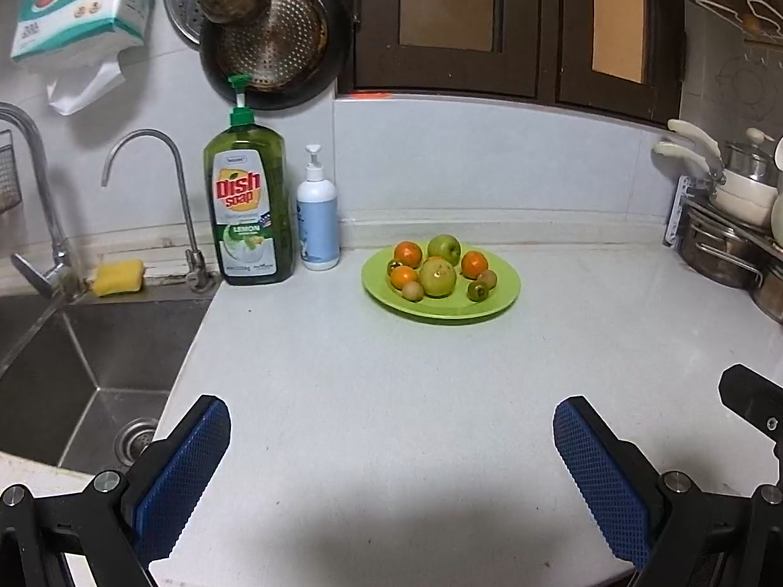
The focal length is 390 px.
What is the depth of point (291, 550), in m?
0.223
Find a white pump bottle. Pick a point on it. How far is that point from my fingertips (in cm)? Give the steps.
Where the fingertips would meet: at (390, 389), depth ~ 13.1 cm
White pump bottle: at (318, 228), depth ~ 55.1 cm
Ahead = object depth - fingertip depth = 55.1 - 13.1 = 42.0 cm
Right of the fingertips ~ -10.4 cm
Down from the fingertips ~ -12.0 cm
Total distance = sqrt(ahead**2 + right**2 + down**2) = sqrt(42.0**2 + (-10.4)**2 + (-12.0)**2) = 44.9 cm
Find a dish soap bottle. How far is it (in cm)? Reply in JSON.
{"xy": [248, 212], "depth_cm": 49.0}
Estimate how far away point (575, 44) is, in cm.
58.5
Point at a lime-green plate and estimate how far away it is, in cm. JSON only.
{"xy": [500, 301], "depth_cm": 48.9}
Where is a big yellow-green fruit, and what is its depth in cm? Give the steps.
Location: (436, 277)
Edge pixels: (437, 256), (437, 297)
Size in the image = 297 - 256 = 41 px
Physical size ~ 5.2 cm
Depth = focal length * physical size / size in the image = 390 * 5.2 / 41 = 49.5 cm
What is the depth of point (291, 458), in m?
0.297
